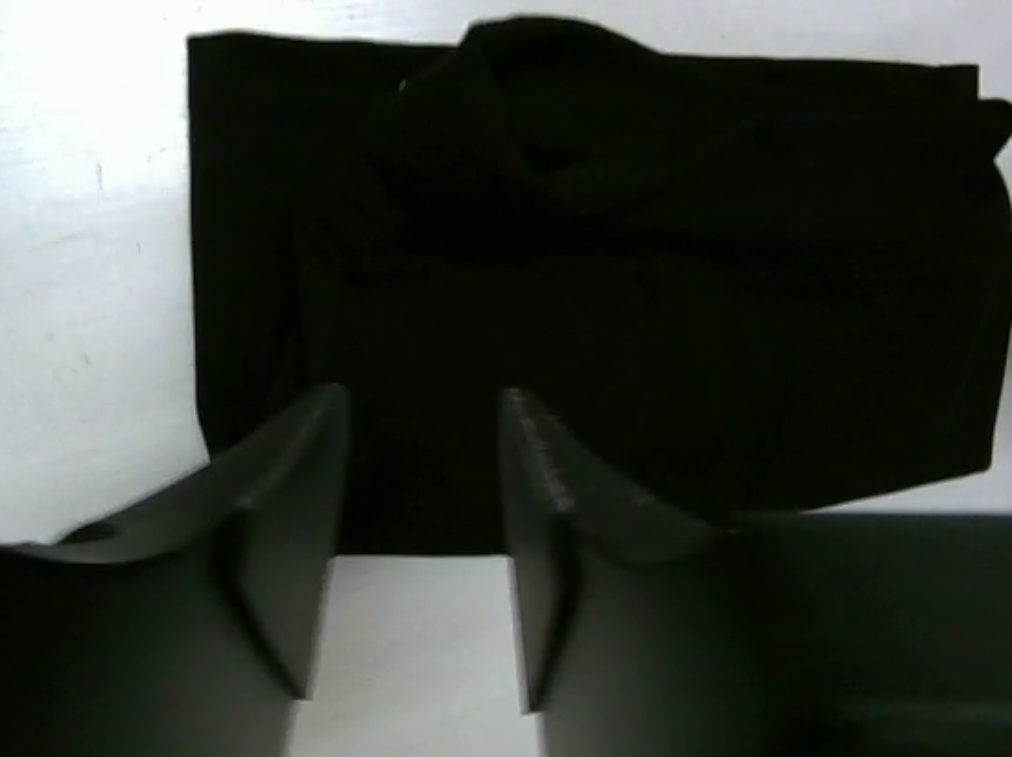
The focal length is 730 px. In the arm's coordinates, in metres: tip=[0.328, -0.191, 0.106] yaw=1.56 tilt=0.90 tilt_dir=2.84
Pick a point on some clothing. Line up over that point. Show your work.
Clothing: at (741, 264)
Where the gripper would land: (341, 364)
Offset right in the picture ≈ 0.152 m
Offset up in the picture ≈ 0.035 m
Picture right, in the arm's axes = (cos(yaw), sin(yaw)) = (cos(1.56), sin(1.56)) = (0.011, 1.000)
Picture up, in the arm's axes = (-sin(yaw), cos(yaw)) = (-1.000, 0.011)
Move = offset right · picture right + offset up · picture up = 0.152 · (0.011, 1.000) + 0.035 · (-1.000, 0.011) = (-0.033, 0.152) m
New position = tip + move = (0.328, -0.191) + (-0.033, 0.152) = (0.295, -0.039) m
Distance to move = √((-0.033)² + 0.152²) = 0.156 m
Lined up already (within 0.02 m)? 0.156 ≥ 0.02, so no
